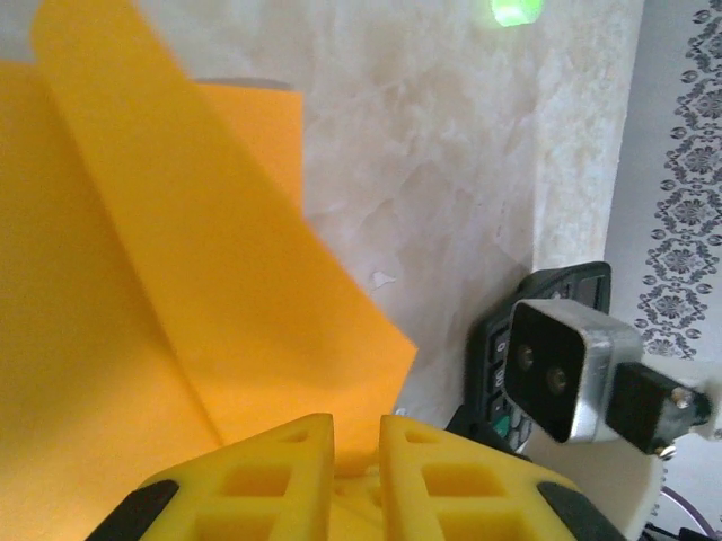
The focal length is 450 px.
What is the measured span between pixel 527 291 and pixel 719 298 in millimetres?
390

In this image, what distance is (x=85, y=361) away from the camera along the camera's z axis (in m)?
0.095

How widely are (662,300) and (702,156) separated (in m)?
0.174

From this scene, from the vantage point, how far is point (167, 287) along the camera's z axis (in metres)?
0.101

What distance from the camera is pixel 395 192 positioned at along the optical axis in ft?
0.564

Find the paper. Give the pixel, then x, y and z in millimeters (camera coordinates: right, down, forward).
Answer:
[169,282], at (-42, 2, 101)

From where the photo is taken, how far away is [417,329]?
206 mm

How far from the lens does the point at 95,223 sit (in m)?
0.092

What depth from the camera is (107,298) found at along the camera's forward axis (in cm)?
9.6

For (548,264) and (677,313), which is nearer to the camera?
(548,264)

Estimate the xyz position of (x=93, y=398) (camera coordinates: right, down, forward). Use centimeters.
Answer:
(-5.8, 2.8, 9.7)

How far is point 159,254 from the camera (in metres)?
0.098

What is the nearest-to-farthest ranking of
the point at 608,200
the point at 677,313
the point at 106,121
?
the point at 106,121, the point at 608,200, the point at 677,313

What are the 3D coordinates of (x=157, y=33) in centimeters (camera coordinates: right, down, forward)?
(-4.2, -5.1, 9.3)

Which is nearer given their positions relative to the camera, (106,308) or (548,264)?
(106,308)

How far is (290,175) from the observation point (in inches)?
5.06

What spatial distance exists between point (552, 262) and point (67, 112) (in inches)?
13.56

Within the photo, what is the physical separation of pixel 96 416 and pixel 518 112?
0.245 meters
